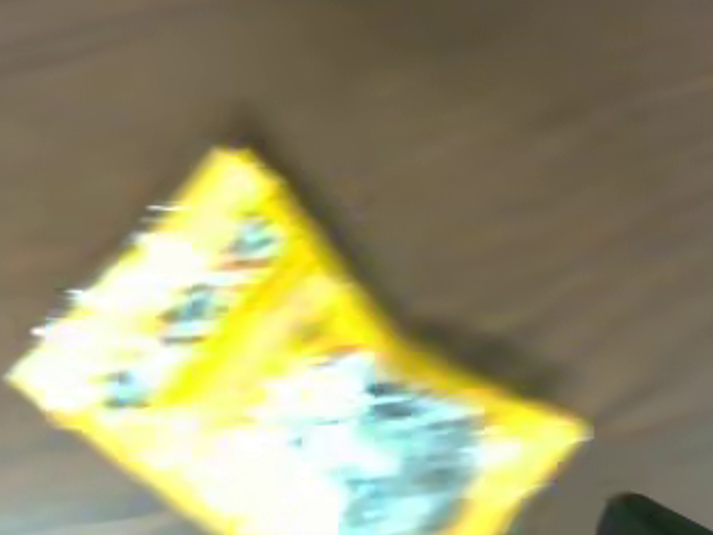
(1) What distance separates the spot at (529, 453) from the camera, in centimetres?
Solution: 29.6 centimetres.
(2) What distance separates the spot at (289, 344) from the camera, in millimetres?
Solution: 281 millimetres.
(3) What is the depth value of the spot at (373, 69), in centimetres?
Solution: 29.7 centimetres.
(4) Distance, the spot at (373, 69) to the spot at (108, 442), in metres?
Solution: 0.177 metres.
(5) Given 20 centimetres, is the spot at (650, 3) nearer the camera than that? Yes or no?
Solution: No.
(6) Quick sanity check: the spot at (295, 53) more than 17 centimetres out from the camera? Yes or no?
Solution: Yes.
